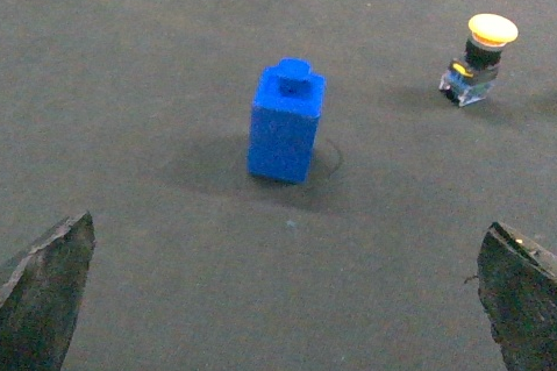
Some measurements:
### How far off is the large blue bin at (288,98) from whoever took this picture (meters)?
Approx. 0.322 m.

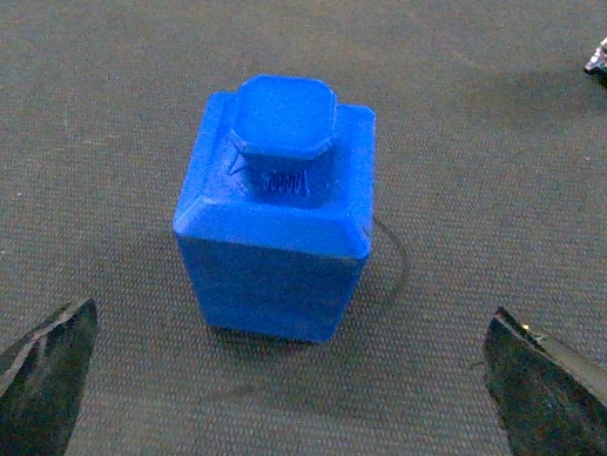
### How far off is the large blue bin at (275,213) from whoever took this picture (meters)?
Approx. 0.109 m.

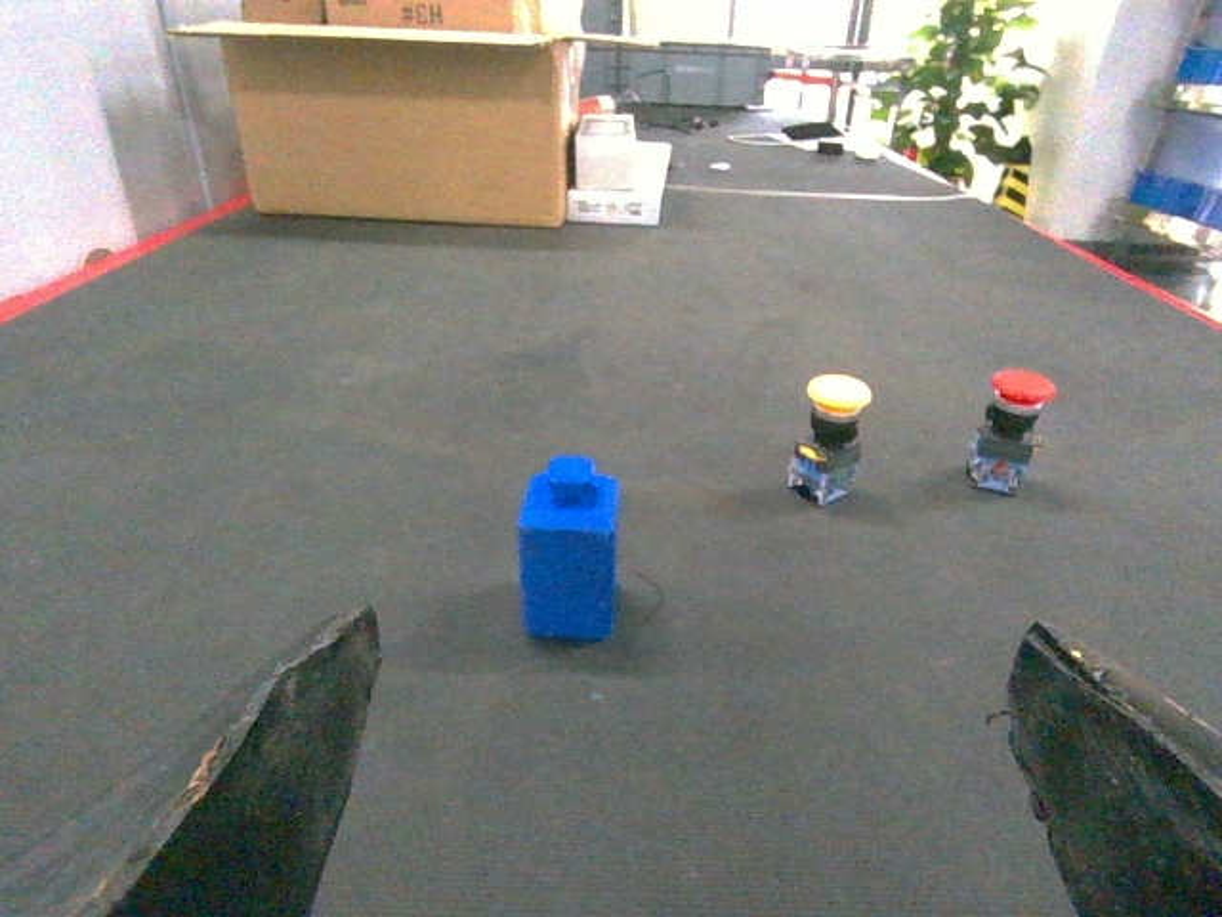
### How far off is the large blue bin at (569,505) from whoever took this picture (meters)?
Approx. 0.375 m.

